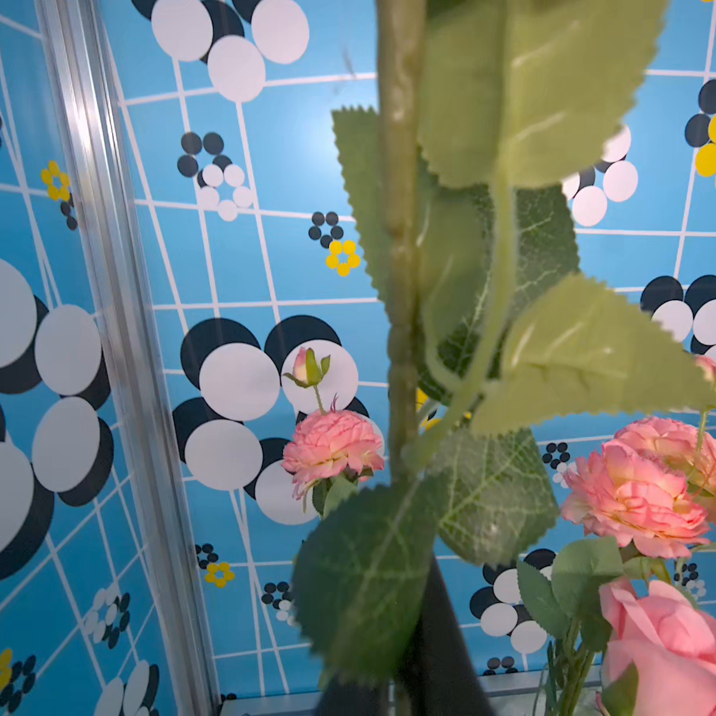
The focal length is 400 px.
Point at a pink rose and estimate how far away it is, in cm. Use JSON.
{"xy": [338, 443], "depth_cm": 30.3}
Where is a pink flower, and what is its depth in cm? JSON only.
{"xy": [628, 500], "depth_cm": 21.9}
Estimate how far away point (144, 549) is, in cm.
47.1
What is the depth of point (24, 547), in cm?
31.7
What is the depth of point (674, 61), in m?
0.43
